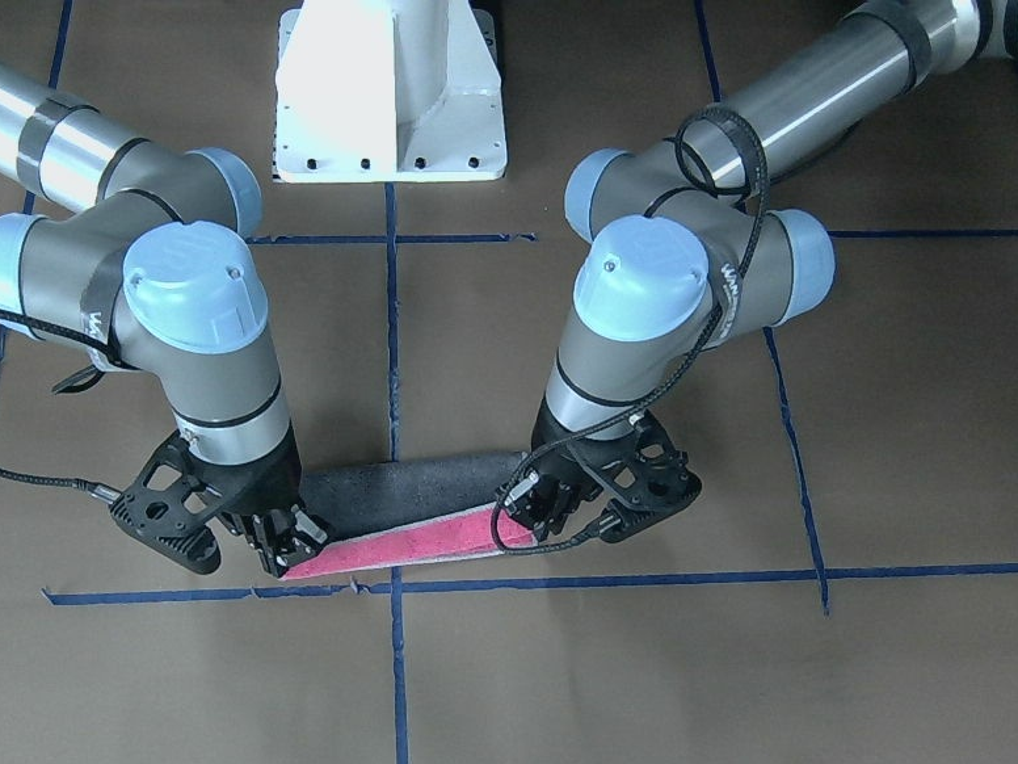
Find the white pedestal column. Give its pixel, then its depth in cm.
(366, 91), 100.5 cm
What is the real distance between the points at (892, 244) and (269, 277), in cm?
69.6
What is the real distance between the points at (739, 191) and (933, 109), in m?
0.585
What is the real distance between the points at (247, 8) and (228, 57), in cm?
8.5
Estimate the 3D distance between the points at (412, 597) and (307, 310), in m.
0.335
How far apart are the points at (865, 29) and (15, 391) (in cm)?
82.9
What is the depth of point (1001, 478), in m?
0.911
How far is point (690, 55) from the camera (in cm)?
113.0
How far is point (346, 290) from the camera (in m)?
0.966
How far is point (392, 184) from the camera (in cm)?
102.5
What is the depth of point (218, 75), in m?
1.080
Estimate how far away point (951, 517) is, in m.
0.887
